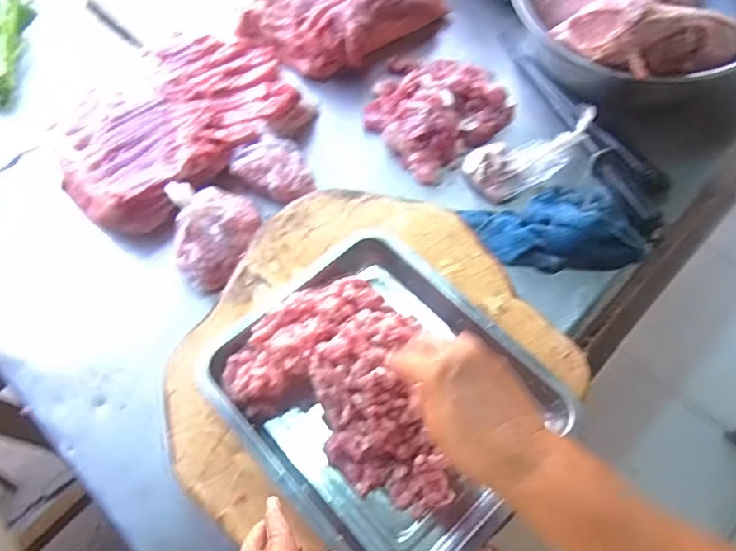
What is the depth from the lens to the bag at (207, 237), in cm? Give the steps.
Opposite edges: (211, 186), (211, 293)
True size parallel to the image plane ≈ 13.7 cm
Apparent size = 293 − 186 = 107 px
Focal length ≈ 580 px
Distance = focal length × true size ÷ apparent size = 580 × 13.7 ÷ 107 = 74.3 cm
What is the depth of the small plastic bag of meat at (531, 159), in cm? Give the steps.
Opposite edges: (460, 169), (597, 114)
True size parallel to the image plane ≈ 19.9 cm
Apparent size = √((597 − 460)² + (169 − 114)²) = 148 px
Distance = focal length × true size ÷ apparent size = 580 × 19.9 ÷ 148 = 78.0 cm
